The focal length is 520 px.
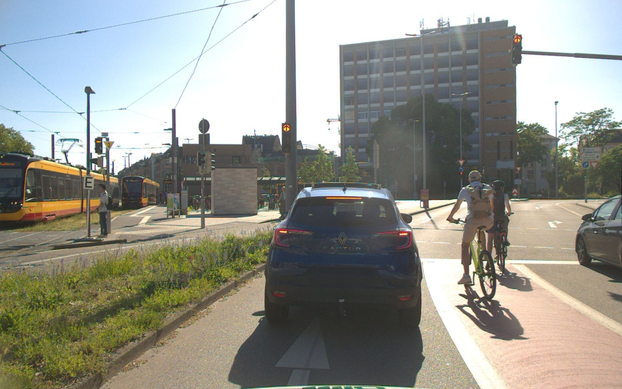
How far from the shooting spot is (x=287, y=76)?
14932 millimetres

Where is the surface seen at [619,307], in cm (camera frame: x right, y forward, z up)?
(410, 706, -149)

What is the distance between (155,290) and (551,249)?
10.7 meters

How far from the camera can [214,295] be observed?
7096 mm

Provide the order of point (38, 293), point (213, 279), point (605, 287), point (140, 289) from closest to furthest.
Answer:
point (38, 293)
point (140, 289)
point (213, 279)
point (605, 287)

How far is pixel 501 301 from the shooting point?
7349 millimetres

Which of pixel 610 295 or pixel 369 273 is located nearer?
pixel 369 273

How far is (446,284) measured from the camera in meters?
8.69

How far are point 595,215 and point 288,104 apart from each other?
8.30 m

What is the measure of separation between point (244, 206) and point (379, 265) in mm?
28092

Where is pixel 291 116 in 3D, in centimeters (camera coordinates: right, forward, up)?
(-71, 1495, 203)

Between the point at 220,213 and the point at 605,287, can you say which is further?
the point at 220,213

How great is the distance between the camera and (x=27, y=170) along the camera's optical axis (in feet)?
82.2

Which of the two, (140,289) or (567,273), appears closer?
(140,289)

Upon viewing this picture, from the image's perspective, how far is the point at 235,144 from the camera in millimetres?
70253

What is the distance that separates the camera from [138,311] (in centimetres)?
596

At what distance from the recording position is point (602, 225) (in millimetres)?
10373

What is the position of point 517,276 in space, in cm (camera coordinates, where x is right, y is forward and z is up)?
(367, 951, -148)

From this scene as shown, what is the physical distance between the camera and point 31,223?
1050 inches

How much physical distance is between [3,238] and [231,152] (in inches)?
2034

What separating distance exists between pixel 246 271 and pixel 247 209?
79.1 feet

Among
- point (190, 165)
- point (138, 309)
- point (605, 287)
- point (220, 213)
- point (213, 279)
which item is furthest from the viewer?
point (190, 165)

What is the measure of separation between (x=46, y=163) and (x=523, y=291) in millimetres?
26429
